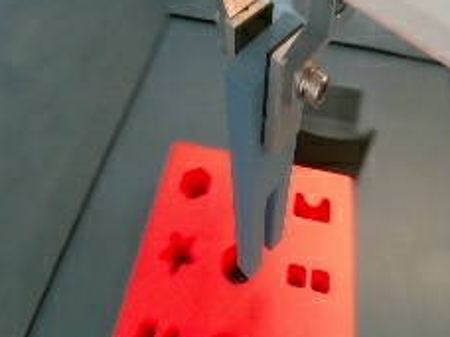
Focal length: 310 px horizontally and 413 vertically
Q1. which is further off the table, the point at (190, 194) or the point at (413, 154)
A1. The point at (190, 194).

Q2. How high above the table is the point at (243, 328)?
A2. 4.9 centimeters.

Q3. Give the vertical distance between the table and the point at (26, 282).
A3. 2.5 centimeters.

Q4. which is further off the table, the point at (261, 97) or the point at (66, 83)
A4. The point at (261, 97).

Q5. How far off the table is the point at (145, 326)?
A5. 4.3 centimeters.

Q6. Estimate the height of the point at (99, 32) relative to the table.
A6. 8.5 centimeters.

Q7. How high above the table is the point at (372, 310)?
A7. 0.0 centimeters.

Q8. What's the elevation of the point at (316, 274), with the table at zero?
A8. 4.2 centimeters.

